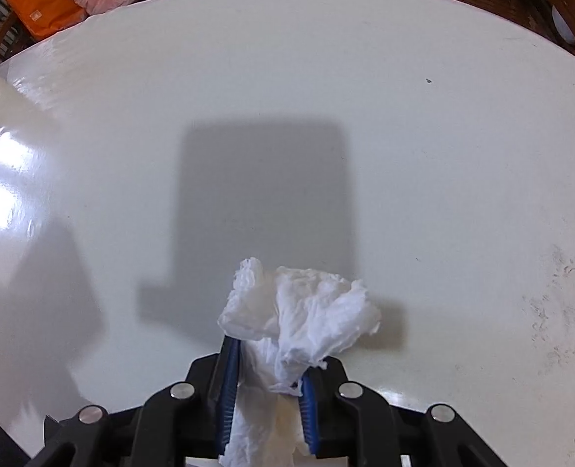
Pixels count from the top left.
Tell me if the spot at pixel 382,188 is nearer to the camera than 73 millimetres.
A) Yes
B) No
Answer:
B
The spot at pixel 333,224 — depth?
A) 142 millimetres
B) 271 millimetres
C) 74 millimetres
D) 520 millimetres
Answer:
A
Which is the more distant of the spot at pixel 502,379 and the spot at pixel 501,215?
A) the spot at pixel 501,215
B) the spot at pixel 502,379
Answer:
A
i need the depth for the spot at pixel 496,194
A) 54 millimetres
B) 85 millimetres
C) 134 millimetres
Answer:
C
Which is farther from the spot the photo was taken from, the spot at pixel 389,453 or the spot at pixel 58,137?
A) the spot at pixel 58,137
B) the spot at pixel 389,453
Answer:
A
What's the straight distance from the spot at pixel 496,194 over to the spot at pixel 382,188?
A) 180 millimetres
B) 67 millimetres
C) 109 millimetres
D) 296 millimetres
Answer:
B
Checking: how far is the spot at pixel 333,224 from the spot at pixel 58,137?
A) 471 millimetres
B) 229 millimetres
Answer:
B
